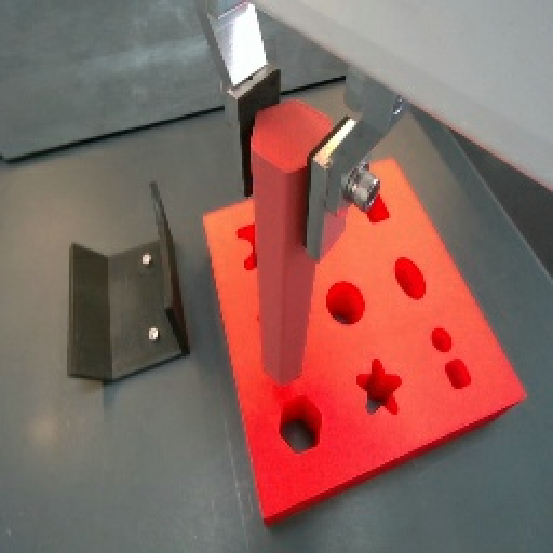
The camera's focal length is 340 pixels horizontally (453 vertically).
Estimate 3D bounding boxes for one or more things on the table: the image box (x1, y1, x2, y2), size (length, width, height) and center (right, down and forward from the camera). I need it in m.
1. black metal bracket: [67, 184, 190, 382], [0.114, 0.107, 0.067], [-0.153, 0.009, 0.338] m

